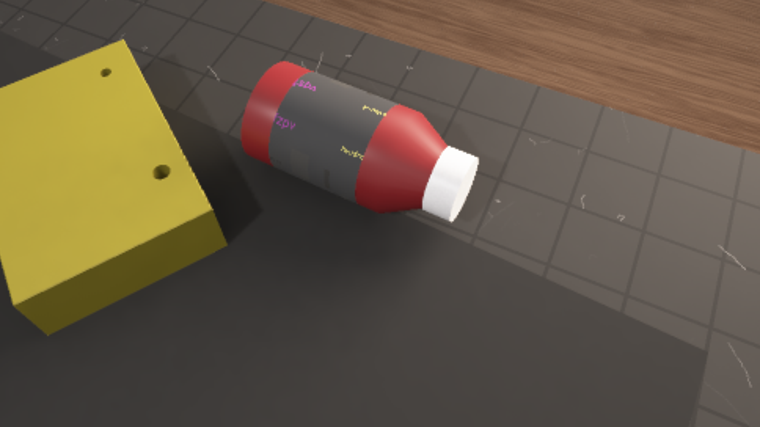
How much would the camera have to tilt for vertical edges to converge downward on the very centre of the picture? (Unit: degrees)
31
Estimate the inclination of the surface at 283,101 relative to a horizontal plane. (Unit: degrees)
19
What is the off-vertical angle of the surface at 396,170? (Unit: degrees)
41
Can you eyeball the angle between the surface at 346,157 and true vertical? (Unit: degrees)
42
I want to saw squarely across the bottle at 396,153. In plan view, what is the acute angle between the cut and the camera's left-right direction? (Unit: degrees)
62
